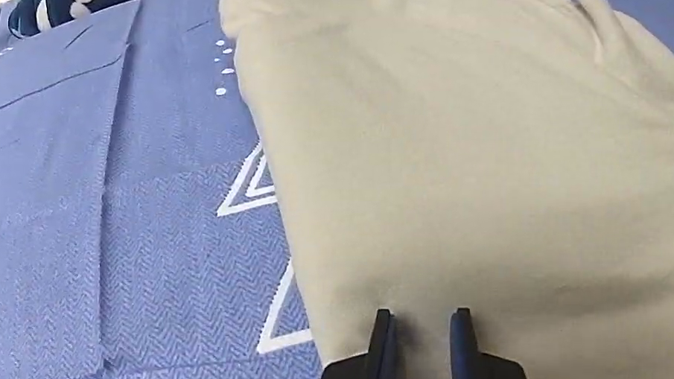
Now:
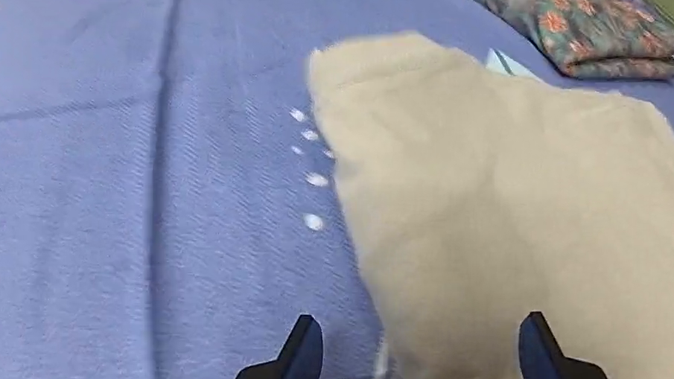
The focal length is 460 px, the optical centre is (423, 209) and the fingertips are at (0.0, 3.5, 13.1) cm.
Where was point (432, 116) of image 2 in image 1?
[302, 8]
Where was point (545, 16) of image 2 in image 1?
out of view
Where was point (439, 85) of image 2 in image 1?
out of view
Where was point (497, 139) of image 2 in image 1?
[362, 21]
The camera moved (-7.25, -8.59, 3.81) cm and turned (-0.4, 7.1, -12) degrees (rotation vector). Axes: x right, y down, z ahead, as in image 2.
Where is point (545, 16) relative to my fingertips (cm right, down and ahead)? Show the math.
In image 1: out of view, so can't triangulate
Depth: about 29.7 cm
Right of the camera: about 8.6 cm
Down from the camera: about -13.7 cm
Offset = (right, down, depth) - fingertips = (8.6, -13.7, 29.7) - (0.0, 3.5, 13.1) = (8.6, -17.2, 16.6) cm
If I closed now, would that point be between the fingertips? no
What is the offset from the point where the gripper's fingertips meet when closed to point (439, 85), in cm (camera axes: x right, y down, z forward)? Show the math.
In image 1: out of view, so can't triangulate
Depth: about 19.1 cm
Right of the camera: about 0.7 cm
Down from the camera: about -5.3 cm
Offset = (right, down, depth) - fingertips = (0.7, -5.3, 19.1) - (0.0, 3.5, 13.1) = (0.7, -8.8, 6.0) cm
If I closed now, would that point be between the fingertips? no
